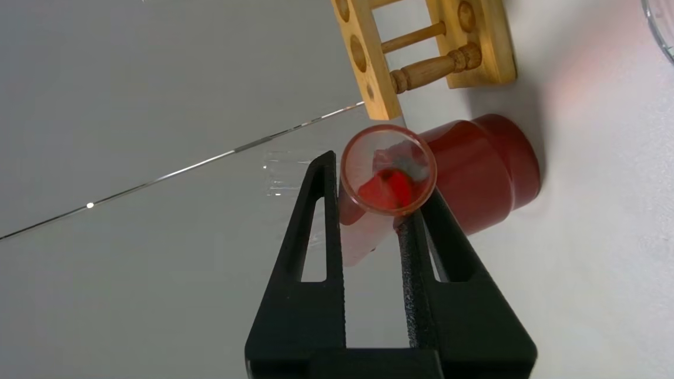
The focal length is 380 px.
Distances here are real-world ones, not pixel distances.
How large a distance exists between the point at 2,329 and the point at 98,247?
13.3cm

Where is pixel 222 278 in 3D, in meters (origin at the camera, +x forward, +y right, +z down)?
(0.448, -0.135, 0.105)

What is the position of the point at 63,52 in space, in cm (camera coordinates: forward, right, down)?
(36.2, -26.9, -13.4)

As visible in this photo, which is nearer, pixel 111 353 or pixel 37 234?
pixel 37 234

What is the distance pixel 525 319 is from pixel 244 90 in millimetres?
358

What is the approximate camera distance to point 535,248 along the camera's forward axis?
288 mm

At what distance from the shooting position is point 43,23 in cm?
35.3

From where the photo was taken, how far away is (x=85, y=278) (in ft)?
1.357

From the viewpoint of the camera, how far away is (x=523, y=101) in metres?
0.235

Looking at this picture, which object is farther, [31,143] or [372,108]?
[31,143]

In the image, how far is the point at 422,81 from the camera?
230 millimetres

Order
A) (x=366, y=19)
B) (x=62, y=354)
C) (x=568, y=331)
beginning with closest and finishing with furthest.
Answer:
(x=366, y=19), (x=568, y=331), (x=62, y=354)

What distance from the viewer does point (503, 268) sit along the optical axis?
1.148 feet

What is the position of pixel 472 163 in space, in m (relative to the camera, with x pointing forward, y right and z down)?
(0.235, 0.084, -0.016)

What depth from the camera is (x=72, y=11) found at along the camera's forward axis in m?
0.356

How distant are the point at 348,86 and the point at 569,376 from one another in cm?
34.4

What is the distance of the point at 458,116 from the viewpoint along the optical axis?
32.0cm

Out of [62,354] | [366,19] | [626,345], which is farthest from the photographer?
[62,354]

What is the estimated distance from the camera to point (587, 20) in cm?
17.1

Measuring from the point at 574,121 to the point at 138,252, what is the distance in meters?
0.425

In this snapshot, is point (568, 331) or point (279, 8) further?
point (279, 8)

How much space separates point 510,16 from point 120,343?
501 mm

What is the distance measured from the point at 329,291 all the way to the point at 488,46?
20.1 centimetres
